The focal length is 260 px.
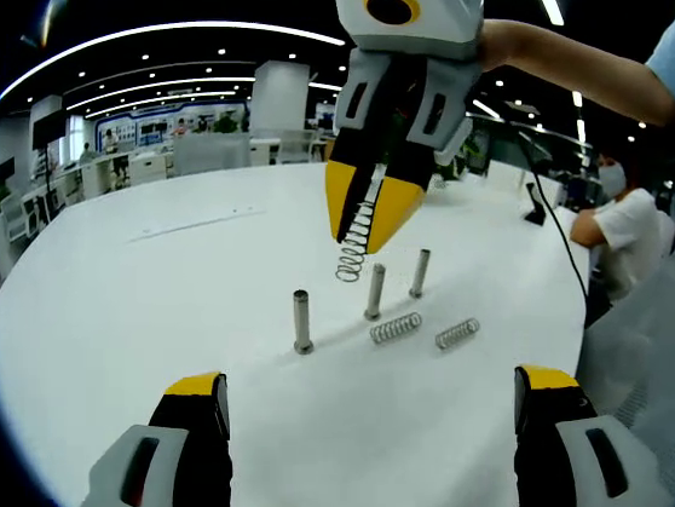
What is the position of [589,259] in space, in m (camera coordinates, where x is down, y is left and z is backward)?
(0.015, -0.686, -0.451)

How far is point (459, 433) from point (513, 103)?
6.440 metres

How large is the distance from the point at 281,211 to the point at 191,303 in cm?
32.2

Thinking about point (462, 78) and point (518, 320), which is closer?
point (462, 78)

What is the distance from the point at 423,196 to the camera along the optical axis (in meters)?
0.136

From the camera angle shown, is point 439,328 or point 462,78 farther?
point 439,328

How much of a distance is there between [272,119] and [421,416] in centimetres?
540.2

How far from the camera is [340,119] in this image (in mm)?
150

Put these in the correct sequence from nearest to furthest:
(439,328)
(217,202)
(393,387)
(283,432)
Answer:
(283,432) < (393,387) < (439,328) < (217,202)

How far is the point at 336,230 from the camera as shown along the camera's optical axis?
0.522 feet

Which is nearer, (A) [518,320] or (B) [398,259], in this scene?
(A) [518,320]

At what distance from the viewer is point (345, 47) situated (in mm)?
3940

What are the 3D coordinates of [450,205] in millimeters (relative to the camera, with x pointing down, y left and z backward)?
(-148, -338, -713)

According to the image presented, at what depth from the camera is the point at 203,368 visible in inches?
7.12

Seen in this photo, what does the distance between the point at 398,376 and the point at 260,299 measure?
0.165 meters

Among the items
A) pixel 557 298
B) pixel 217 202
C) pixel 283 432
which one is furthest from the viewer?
pixel 217 202

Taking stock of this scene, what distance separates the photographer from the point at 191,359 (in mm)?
186

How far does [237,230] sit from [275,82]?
17.124ft

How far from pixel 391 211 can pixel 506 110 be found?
6.377 meters

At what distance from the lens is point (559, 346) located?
8.01 inches

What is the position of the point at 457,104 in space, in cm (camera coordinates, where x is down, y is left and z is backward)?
(-8.3, -6.4, -11.3)

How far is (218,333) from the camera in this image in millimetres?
220

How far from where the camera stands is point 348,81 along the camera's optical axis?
0.475ft
